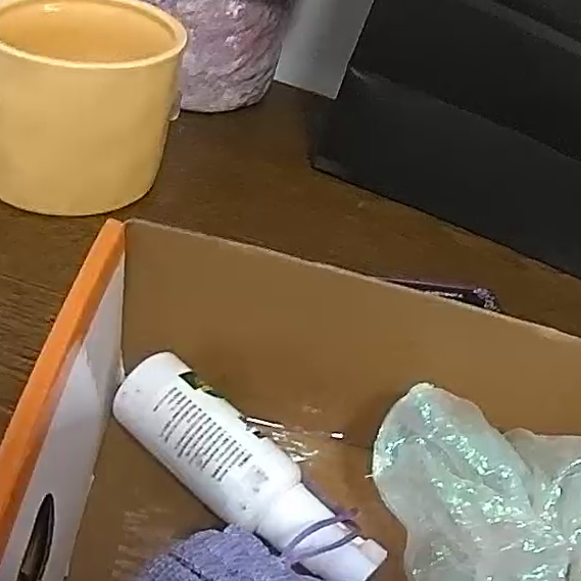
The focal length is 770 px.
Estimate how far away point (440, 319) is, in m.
0.242
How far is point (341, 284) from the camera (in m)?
0.233
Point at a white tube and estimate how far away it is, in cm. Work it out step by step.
Location: (222, 453)
Edges: (214, 514), (277, 445)
Apparent size = sqrt((277 - 214)^2 + (514 - 445)^2) = 93 px
Actual size ≈ 2.9 cm
Depth = focal length * actual size / apparent size = 770 * 2.9 / 93 = 24.0 cm
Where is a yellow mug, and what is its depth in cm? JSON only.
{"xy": [67, 105], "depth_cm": 28.2}
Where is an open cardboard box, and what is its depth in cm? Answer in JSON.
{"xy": [446, 340], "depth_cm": 24.8}
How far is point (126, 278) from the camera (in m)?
0.231
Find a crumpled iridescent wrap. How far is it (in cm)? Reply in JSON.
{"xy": [498, 515], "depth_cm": 22.4}
